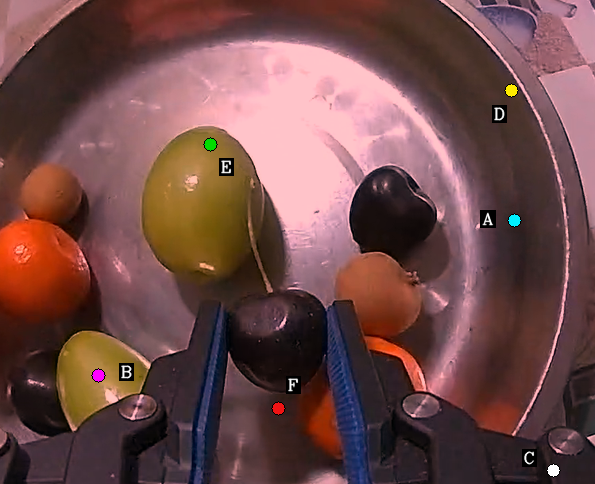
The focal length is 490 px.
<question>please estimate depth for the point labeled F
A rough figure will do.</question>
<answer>16 centimetres</answer>
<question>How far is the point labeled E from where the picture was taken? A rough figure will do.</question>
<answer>15 centimetres</answer>
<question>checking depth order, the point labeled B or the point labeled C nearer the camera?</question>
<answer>the point labeled C</answer>
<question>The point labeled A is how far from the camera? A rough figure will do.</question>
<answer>14 centimetres</answer>
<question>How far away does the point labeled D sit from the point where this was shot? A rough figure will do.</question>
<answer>14 centimetres</answer>
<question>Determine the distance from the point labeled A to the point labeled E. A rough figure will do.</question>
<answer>10 centimetres</answer>
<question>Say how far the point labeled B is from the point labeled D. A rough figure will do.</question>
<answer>15 centimetres</answer>
